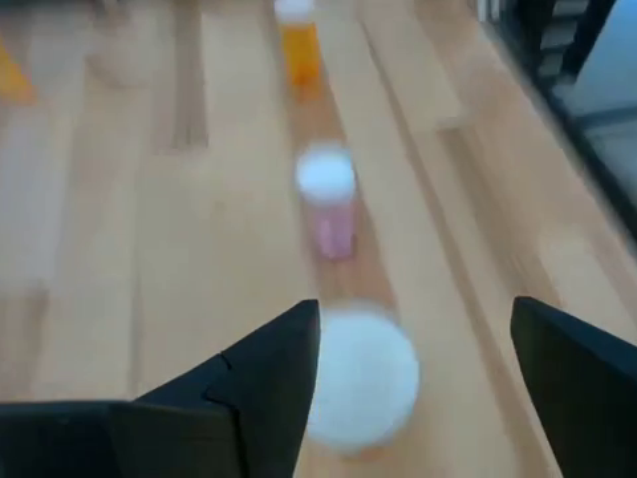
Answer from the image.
Operator: Which way, and how far, should the hand shift sideways to be centered on the pink bottle?
Robot: left: 1.3 inches
Operator: how much further forward from the gripper tips to the pink bottle
Robot: 3.8 inches
Operator: wrist cam: the pink bottle above or below the jaws' center line, how far
Robot: up: 0.6 inches
